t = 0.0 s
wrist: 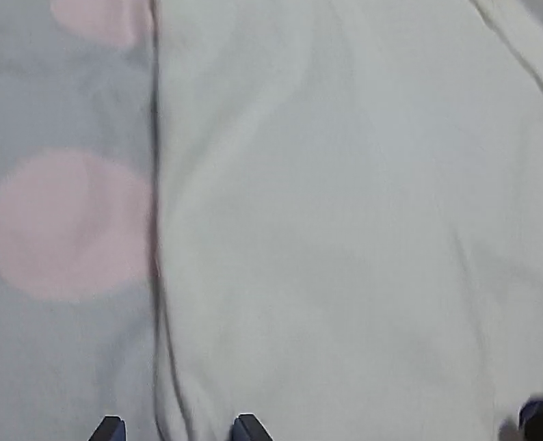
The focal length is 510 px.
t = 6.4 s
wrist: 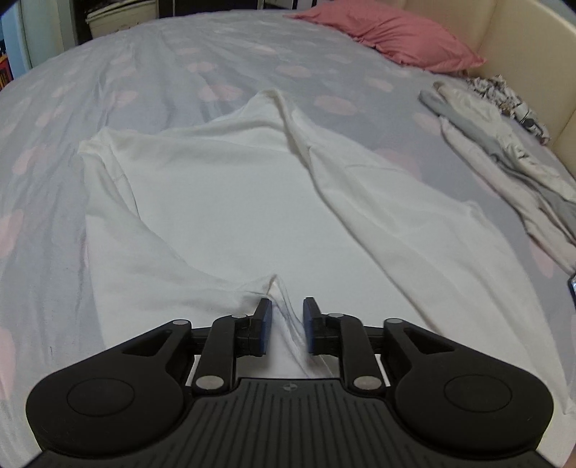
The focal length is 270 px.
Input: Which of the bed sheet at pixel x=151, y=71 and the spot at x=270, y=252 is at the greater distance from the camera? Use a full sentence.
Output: From the camera's viewpoint, the farther of the bed sheet at pixel x=151, y=71 and the spot at x=270, y=252 is the bed sheet at pixel x=151, y=71.
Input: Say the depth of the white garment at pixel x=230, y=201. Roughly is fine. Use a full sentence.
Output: The white garment at pixel x=230, y=201 sits 242 mm from the camera.
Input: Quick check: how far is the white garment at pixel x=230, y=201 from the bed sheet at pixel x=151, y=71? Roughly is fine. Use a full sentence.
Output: The direct distance between the white garment at pixel x=230, y=201 and the bed sheet at pixel x=151, y=71 works out to 417 mm.
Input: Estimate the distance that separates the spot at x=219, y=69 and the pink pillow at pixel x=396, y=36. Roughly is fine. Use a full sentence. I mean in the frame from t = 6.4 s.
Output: Measured point to point, the spot at x=219, y=69 and the pink pillow at pixel x=396, y=36 are 641 mm apart.
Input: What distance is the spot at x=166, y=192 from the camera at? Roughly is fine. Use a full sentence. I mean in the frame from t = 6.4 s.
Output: The estimated depth of the spot at x=166, y=192 from the camera is 238 mm.
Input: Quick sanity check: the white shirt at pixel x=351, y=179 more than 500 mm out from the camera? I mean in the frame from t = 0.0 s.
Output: No
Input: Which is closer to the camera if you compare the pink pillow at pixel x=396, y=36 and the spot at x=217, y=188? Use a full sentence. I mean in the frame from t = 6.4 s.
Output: The nearer to the camera, of the pink pillow at pixel x=396, y=36 and the spot at x=217, y=188, is the spot at x=217, y=188.
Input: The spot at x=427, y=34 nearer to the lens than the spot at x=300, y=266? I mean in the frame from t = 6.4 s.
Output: No
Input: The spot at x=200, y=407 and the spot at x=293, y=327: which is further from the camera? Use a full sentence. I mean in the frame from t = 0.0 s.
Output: Between the spot at x=200, y=407 and the spot at x=293, y=327, the object deeper in the scene is the spot at x=293, y=327.
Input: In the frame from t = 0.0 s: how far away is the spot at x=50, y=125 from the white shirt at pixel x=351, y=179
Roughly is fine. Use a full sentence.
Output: The vector from the white shirt at pixel x=351, y=179 to the spot at x=50, y=125 has a length of 143 mm.
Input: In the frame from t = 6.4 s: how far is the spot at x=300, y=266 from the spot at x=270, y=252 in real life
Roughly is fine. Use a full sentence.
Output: The real-world distance between the spot at x=270, y=252 and the spot at x=300, y=266 is approximately 26 mm.
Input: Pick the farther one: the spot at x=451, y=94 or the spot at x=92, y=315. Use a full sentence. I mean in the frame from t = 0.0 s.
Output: Of the pair the spot at x=451, y=94 and the spot at x=92, y=315, the one farther out is the spot at x=451, y=94.
